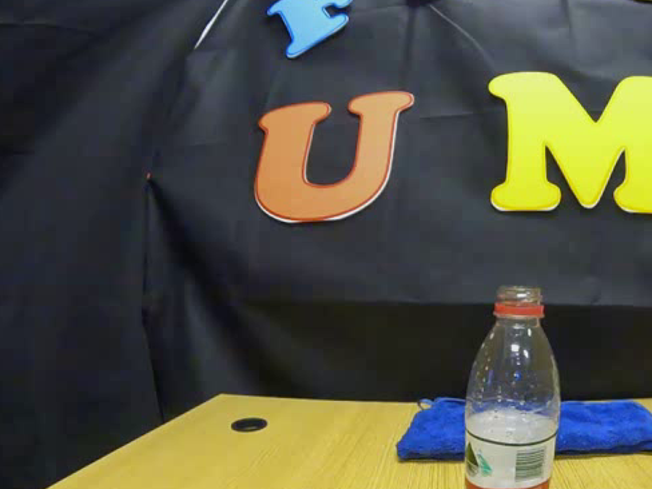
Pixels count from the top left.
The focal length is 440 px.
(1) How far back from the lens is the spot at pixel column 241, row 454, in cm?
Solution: About 44.7 centimetres
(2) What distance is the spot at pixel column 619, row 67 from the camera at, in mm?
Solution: About 577 millimetres
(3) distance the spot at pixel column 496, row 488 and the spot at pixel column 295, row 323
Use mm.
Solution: About 540 millimetres
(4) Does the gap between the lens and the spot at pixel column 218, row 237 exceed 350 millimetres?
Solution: Yes
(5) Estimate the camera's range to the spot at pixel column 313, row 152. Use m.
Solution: About 0.755 metres
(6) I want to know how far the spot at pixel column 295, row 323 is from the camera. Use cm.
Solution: About 70.8 centimetres
